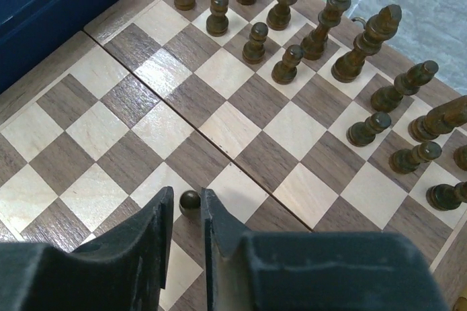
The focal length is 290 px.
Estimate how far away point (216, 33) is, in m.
0.207
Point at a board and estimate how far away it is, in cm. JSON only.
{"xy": [144, 112], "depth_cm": 19.1}
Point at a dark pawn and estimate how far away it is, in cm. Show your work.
Location: (447, 196)
Endpoints: (451, 185), (454, 208)
Span in the image = √((454 − 451)² + (208 − 185)²) = 23 px
Actual span ≈ 1.4 cm
Depth = focal length × actual span ÷ span in the image = 290 × 1.4 ÷ 23 = 17.7 cm
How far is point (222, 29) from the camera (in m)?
0.204
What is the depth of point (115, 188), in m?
0.176
